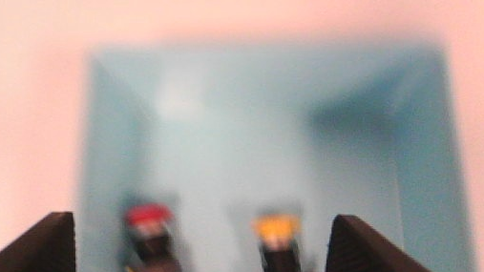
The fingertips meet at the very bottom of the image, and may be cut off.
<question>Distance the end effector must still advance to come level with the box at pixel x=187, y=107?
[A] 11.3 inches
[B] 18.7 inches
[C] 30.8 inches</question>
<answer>[A] 11.3 inches</answer>
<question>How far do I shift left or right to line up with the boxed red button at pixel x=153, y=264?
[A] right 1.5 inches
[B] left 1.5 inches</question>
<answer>[B] left 1.5 inches</answer>
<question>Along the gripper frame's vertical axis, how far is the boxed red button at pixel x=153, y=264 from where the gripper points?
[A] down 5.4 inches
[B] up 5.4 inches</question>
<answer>[A] down 5.4 inches</answer>
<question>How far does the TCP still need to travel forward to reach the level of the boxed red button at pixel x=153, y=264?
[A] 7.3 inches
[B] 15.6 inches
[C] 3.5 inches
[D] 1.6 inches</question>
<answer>[A] 7.3 inches</answer>
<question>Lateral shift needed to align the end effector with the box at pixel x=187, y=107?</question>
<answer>Left 0.6 inches</answer>
